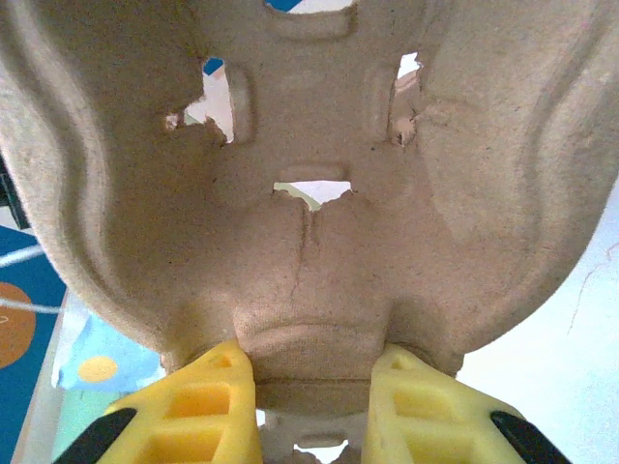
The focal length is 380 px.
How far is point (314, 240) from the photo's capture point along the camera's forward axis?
0.09 m

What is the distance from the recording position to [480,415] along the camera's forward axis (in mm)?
62

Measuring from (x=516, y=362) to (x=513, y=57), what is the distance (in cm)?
34.4

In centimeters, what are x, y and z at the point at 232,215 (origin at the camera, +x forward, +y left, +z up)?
(9.5, 1.9, 0.4)

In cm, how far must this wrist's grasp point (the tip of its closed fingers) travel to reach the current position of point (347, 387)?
2.3

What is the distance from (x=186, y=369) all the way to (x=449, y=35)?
0.08 m

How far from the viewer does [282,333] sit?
81 mm

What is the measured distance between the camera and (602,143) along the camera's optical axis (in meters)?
0.06

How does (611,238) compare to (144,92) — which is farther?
(611,238)

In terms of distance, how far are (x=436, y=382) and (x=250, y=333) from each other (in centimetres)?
3.9

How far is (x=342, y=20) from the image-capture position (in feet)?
0.25

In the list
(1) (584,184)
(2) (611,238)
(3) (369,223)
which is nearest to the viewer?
(1) (584,184)

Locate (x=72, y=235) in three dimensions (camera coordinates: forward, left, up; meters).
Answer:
(0.071, 0.044, -0.001)

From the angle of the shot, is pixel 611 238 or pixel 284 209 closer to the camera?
pixel 284 209

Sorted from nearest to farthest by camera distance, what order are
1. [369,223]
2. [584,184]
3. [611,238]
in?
[584,184], [369,223], [611,238]

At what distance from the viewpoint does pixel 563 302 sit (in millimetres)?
330

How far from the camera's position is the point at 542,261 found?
0.242 ft

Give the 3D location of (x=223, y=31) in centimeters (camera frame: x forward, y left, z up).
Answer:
(7.8, 1.7, 4.2)

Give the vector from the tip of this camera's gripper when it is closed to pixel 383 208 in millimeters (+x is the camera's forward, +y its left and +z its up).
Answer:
(1, -18, 40)

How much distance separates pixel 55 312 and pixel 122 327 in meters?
0.85

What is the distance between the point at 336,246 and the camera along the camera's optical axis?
0.09 meters

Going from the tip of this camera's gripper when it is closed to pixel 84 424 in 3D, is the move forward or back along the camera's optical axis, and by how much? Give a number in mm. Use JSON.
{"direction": "forward", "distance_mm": 517}

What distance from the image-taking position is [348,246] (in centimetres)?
8.9

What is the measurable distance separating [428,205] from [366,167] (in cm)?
1.8

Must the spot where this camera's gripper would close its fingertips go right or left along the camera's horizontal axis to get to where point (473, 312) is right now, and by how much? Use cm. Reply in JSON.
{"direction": "right", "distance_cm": 3.4}

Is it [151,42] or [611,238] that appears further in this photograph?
[611,238]
